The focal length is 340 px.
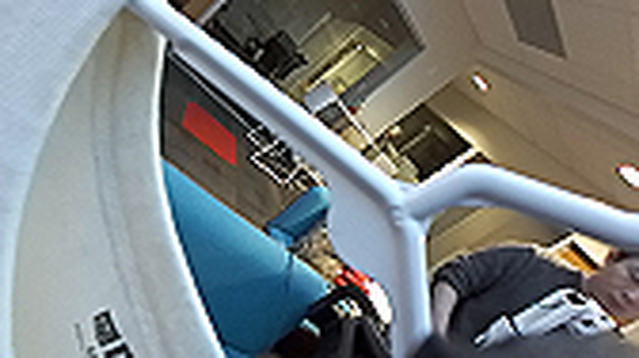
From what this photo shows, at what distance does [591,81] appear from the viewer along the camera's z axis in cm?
261.4

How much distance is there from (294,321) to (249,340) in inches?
5.99

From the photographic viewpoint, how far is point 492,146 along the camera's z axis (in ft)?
13.275

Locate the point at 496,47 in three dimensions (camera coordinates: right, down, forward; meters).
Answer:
(1.822, -1.416, 3.410)

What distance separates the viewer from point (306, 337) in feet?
3.296

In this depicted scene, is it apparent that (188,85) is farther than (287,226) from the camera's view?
Yes

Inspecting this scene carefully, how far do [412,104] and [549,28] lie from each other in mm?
1503

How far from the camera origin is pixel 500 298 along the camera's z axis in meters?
0.995

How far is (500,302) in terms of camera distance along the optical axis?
3.252ft

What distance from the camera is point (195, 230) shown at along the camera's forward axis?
0.828 metres

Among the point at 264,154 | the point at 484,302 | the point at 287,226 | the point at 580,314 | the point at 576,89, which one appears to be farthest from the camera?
the point at 264,154

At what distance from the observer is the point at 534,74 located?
3.117 m

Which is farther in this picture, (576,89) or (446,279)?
(576,89)

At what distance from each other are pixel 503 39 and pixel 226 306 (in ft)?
11.590

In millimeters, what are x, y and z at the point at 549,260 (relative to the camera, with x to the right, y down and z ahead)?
(699, 216, 1010)

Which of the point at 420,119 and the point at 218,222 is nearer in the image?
the point at 218,222

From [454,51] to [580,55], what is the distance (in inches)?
51.96

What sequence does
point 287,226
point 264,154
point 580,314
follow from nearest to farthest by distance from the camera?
point 580,314 → point 287,226 → point 264,154

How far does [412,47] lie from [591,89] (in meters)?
1.676

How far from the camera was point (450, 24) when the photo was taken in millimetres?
3507

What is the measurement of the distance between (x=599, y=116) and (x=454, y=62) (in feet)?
5.002

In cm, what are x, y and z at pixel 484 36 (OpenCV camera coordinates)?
(172.6, -154.7, 344.7)

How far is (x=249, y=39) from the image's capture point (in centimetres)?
428.6
